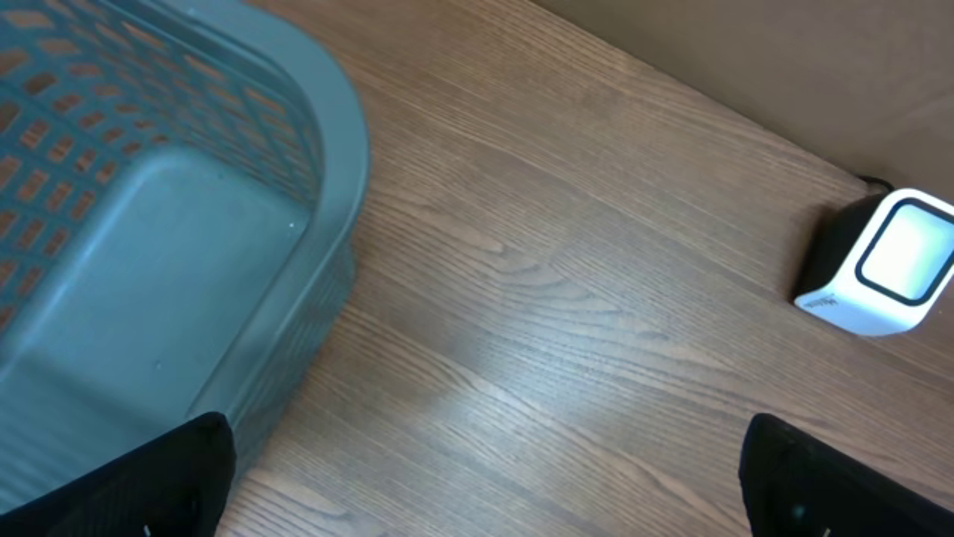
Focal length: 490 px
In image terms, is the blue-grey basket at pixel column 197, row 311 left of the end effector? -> Yes.
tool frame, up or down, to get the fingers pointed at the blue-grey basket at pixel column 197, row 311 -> Down.
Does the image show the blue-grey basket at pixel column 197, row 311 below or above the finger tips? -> Above.
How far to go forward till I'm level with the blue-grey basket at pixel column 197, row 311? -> 303 mm.
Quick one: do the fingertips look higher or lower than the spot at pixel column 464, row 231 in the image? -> Lower.
